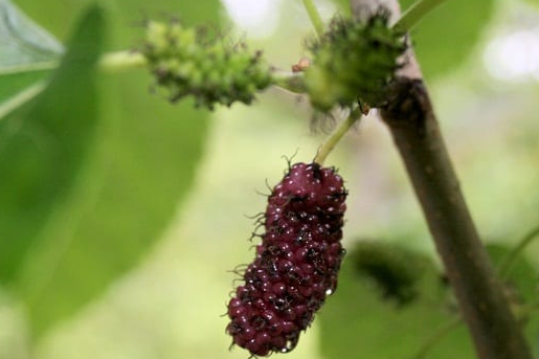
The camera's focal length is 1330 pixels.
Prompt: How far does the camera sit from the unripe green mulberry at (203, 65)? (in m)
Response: 0.16 m

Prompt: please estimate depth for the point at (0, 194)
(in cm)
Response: 17 cm

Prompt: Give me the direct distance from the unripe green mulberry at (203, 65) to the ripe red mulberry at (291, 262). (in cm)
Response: 3 cm

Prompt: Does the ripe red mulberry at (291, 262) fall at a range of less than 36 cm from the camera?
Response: yes

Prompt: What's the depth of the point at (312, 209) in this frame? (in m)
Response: 0.18 m

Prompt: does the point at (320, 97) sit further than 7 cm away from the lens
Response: yes

